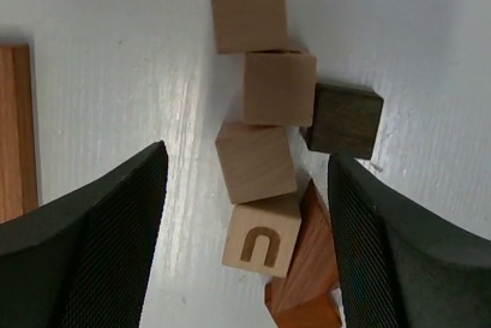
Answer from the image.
Input: In a mirror-image copy of the picture, is the dark brown block @ (346, 112) farther right than the light tan wooden cube @ (253, 153)?
Output: No
Input: Seen from the wrist camera, if the gripper carried a box over to the dark brown block @ (346, 112), which way would the gripper move, right or left?
Output: Right
